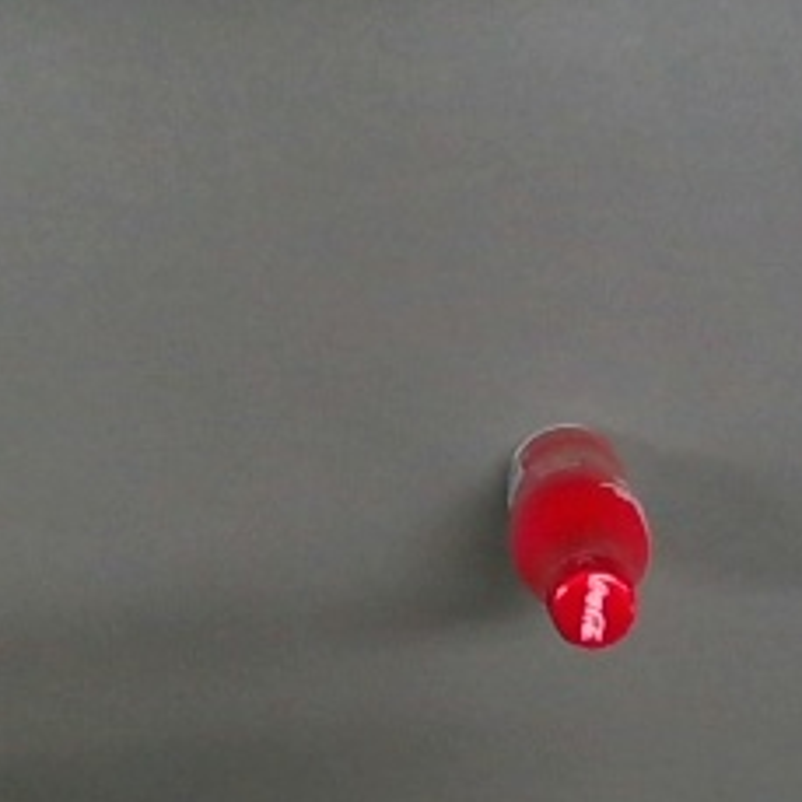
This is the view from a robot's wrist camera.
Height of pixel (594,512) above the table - 4.2 in
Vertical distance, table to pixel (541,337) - 0.0 in
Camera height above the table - 23.9 in
